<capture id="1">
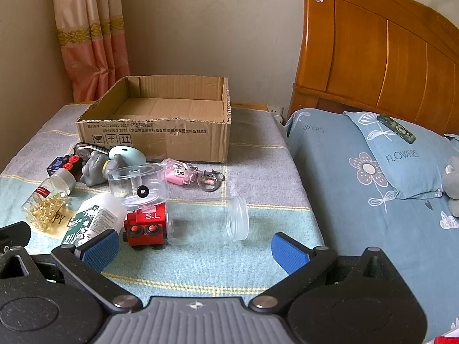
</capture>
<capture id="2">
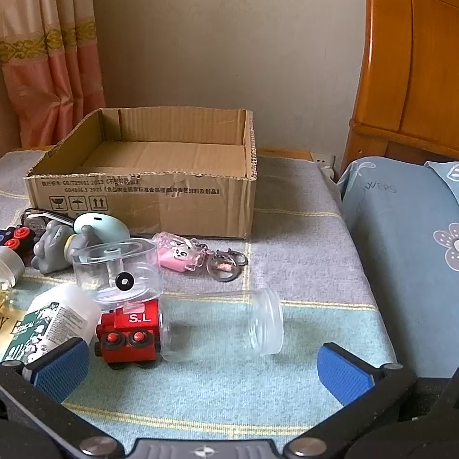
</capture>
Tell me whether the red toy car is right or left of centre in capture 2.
Left
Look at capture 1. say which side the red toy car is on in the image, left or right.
Left
